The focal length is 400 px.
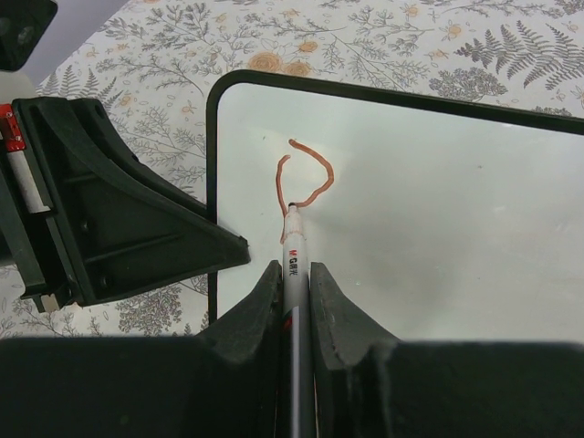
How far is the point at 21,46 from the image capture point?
7.43 inches

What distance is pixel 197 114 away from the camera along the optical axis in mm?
429

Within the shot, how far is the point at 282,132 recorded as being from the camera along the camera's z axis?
0.585 ft

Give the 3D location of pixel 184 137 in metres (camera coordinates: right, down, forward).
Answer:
(-0.112, -0.086, 0.417)

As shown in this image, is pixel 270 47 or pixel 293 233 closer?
pixel 293 233

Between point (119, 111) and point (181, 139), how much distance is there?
0.299 ft

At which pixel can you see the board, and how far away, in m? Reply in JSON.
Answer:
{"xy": [476, 219], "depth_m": 0.164}

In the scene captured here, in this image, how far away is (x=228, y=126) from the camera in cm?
18.6

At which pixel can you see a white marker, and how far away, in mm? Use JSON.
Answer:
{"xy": [294, 260], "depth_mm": 144}

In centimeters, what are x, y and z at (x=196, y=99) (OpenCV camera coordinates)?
(-10.6, -13.3, 44.0)

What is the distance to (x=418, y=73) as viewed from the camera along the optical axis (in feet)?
1.37

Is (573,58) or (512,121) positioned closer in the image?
(512,121)

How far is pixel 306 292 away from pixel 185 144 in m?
0.33

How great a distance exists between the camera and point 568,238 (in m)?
0.15

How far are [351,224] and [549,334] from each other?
99 mm

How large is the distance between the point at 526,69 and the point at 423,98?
1.079 feet

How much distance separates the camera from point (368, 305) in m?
0.20

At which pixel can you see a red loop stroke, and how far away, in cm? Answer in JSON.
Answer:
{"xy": [331, 173], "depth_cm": 17.8}

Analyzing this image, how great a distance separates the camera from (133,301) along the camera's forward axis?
33.9cm

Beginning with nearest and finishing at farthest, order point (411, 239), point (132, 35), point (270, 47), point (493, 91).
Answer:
point (411, 239) → point (493, 91) → point (270, 47) → point (132, 35)
